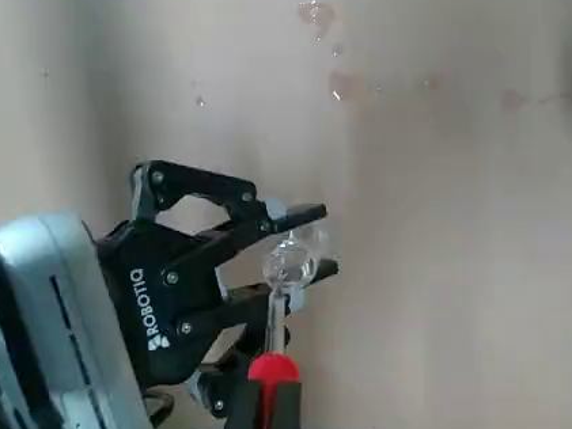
Point x=143, y=375 or the red-topped dropper at pixel x=275, y=371: which one is nearer the camera?
Answer: Between point x=143, y=375 and the red-topped dropper at pixel x=275, y=371, the one closer to the camera is the red-topped dropper at pixel x=275, y=371.
Which object lies further away from the lens, point x=348, y=117 or point x=114, y=211?
Answer: In terms of distance to the camera, between point x=348, y=117 and point x=114, y=211 the larger belongs to point x=114, y=211.
In terms of depth, which comes first from the camera: point x=370, y=274 or point x=34, y=178?
Answer: Of point x=370, y=274 and point x=34, y=178, the lower depth value goes to point x=370, y=274.
Does point x=280, y=185 sit beyond the 300 mm mark from the camera?
Answer: yes
What is the distance between the camera and point x=64, y=121?
Answer: The z-distance from the camera to point x=64, y=121 is 531 mm.
How far apart, point to point, are the red-topped dropper at pixel x=275, y=371 and point x=114, y=211?
Answer: Measured in 3D, the distance from the red-topped dropper at pixel x=275, y=371 to point x=114, y=211 is 418 mm.
